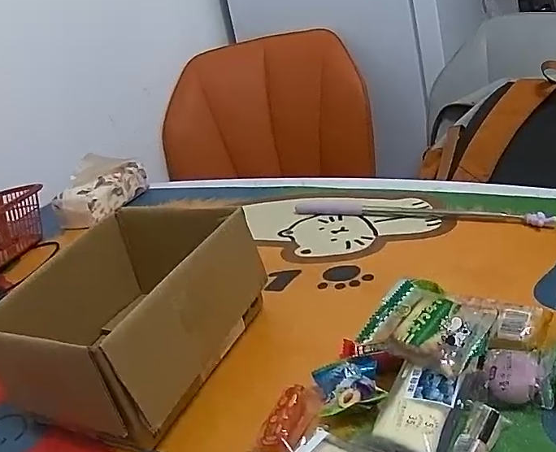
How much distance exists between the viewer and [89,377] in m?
0.382

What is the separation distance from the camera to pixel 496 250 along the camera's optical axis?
0.561 meters

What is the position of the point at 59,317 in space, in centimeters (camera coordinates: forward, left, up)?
(52.7, 20.1, -7.7)

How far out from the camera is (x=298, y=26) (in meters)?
1.404

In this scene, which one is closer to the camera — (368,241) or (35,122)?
(368,241)

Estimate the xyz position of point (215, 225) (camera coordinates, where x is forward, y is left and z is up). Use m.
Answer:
(0.538, 0.056, 0.001)

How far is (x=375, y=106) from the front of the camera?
139.4 cm

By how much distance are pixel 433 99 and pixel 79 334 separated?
0.805 meters

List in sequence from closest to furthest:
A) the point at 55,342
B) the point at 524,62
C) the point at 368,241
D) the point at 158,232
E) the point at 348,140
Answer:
the point at 55,342
the point at 158,232
the point at 368,241
the point at 524,62
the point at 348,140

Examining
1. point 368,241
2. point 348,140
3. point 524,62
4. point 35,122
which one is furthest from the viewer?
point 348,140

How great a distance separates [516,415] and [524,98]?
71.8 centimetres

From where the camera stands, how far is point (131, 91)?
1.297 metres

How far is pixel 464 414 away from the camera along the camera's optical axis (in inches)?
13.85

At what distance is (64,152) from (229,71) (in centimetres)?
44.1

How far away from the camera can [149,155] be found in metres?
1.351

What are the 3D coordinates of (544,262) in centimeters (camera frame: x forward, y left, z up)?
(51.9, -24.3, -3.0)

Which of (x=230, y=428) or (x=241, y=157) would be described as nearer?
(x=230, y=428)

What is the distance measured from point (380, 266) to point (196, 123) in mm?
889

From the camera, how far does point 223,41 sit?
4.992 feet

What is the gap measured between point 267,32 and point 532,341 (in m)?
1.207

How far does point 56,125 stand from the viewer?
114.8cm

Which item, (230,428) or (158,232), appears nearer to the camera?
(230,428)

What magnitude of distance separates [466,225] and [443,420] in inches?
12.33
